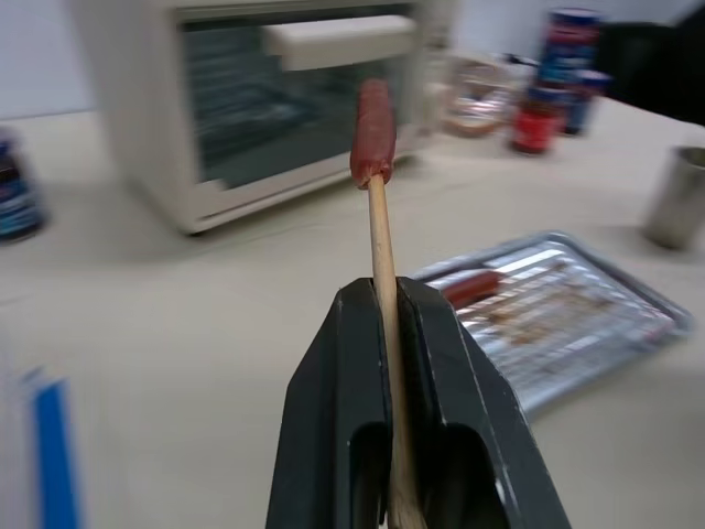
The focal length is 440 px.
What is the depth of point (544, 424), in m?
0.260
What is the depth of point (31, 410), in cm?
26.2
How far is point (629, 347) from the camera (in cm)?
31.6
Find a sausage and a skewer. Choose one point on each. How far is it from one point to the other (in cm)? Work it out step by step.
Sausage: pixel (372, 132), depth ~ 14.1 cm
Skewer: pixel (381, 248), depth ~ 10.1 cm
Offset across the image ~ 3.9 cm
Depth offset = 14.1 - 10.1 = 4.0 cm
Distance = sqrt(offset across the image**2 + depth offset**2) = sqrt(3.9**2 + 4.0**2) = 5.6 cm
